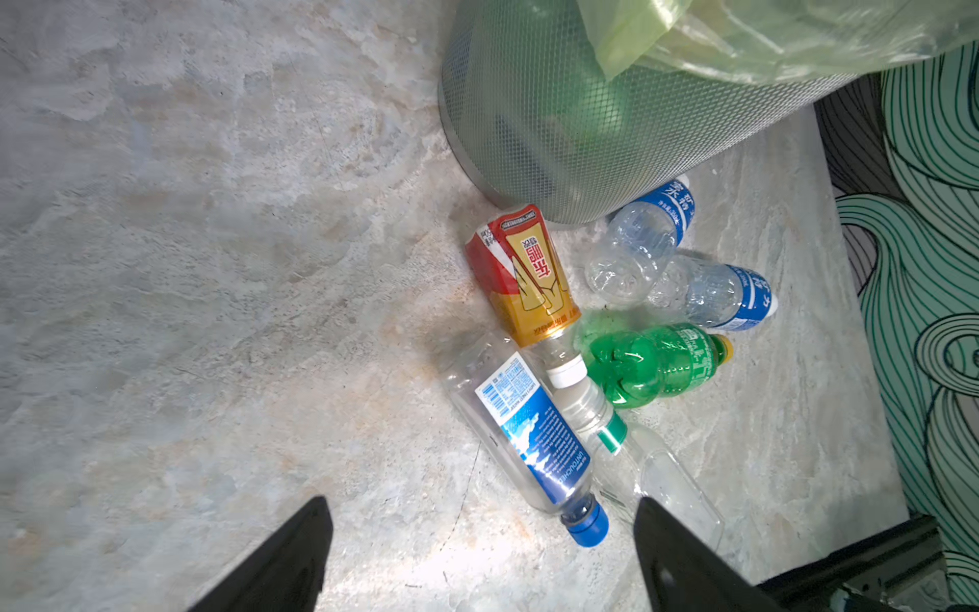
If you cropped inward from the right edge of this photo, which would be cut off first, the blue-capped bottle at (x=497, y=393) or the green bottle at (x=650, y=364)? The green bottle.
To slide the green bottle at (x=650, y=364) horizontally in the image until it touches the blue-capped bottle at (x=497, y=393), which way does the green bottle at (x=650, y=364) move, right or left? Left.
